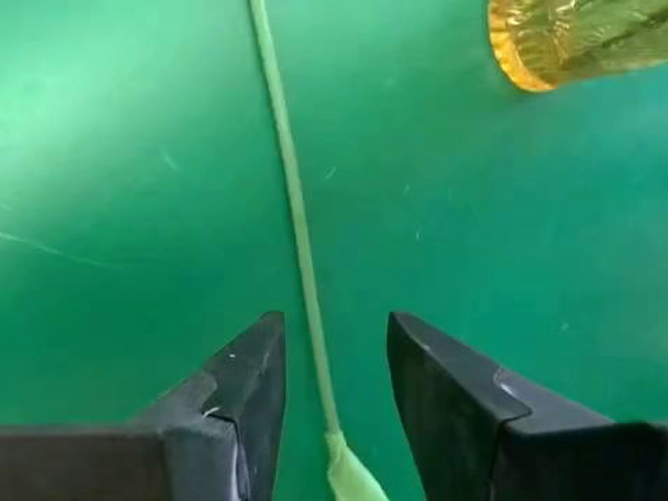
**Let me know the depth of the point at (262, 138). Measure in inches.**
6.3 inches

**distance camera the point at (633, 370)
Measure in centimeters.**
30.9 centimeters

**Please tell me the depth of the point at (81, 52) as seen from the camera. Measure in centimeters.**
12.6 centimeters

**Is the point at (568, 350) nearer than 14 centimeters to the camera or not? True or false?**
false

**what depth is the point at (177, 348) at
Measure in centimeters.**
14.7 centimeters

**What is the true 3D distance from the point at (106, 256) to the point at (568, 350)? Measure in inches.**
9.9 inches

